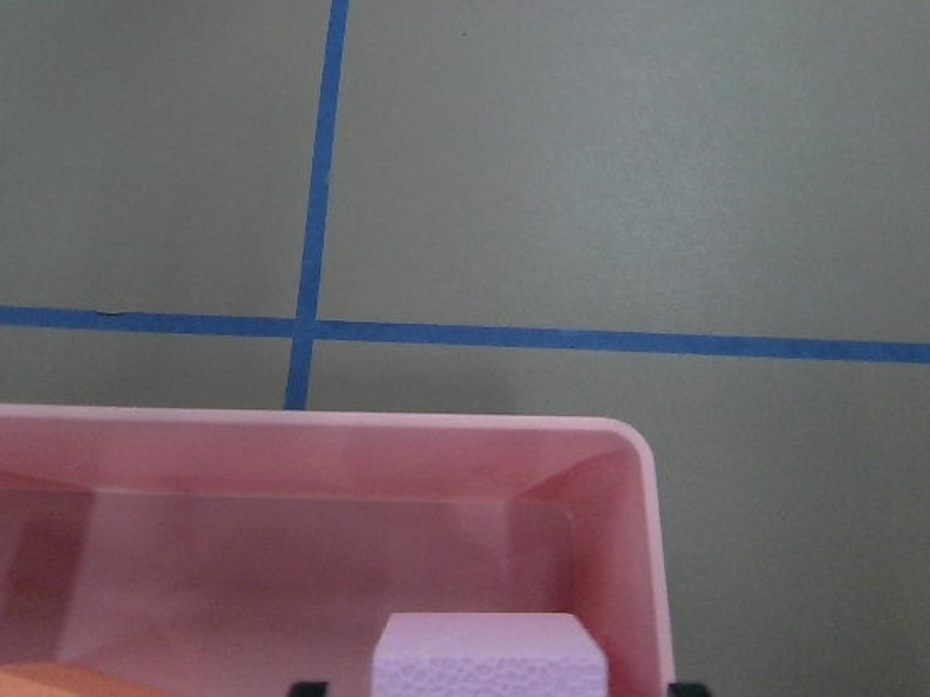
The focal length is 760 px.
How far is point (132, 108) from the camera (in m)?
0.43
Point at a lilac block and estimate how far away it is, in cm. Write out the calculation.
Position in the image: (428, 654)
Edges: (375, 654), (603, 654)
Apparent size = 603 - 375 = 228 px
Real size: about 5.8 cm
Distance from the camera = focal length * real size / apparent size = 760 * 5.8 / 228 = 19.3 cm
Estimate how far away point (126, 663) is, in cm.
30.9
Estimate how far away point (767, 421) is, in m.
0.35
